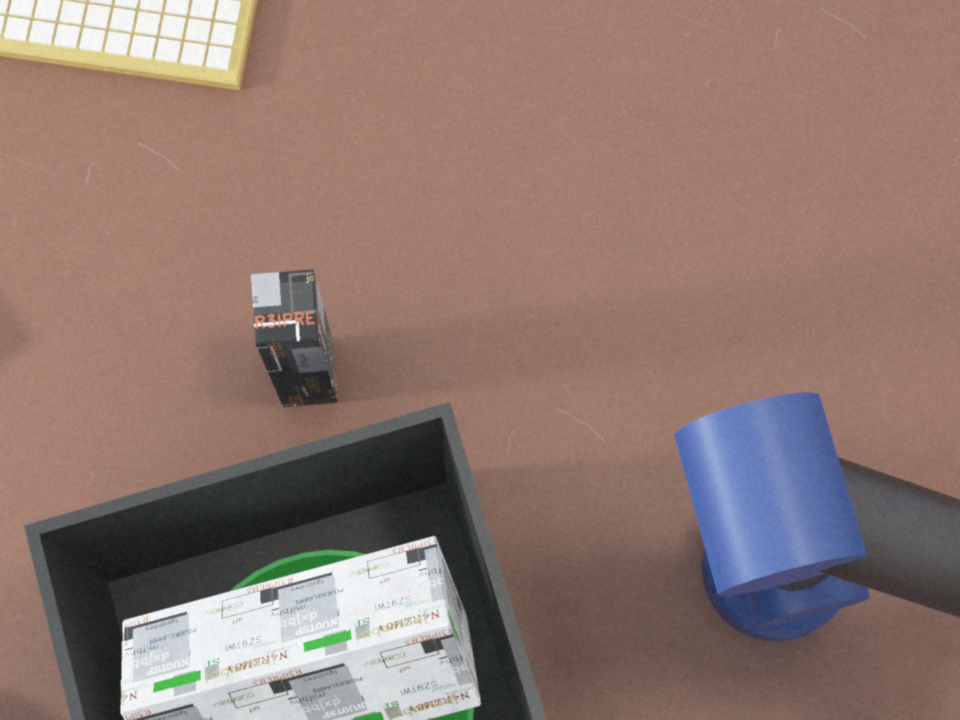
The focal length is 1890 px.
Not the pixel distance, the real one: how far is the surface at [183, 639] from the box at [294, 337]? Estimated: 0.21 m.
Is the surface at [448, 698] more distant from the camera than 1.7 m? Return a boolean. false
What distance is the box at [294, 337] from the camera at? The depth is 1.18 m.
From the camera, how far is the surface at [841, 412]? Approximately 1.35 m.
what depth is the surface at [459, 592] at Maybe 1.32 m.
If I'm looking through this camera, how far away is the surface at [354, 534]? It's 1.33 m away.
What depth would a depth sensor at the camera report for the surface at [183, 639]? Somewhere near 1.08 m.
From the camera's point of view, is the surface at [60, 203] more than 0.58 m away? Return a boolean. true
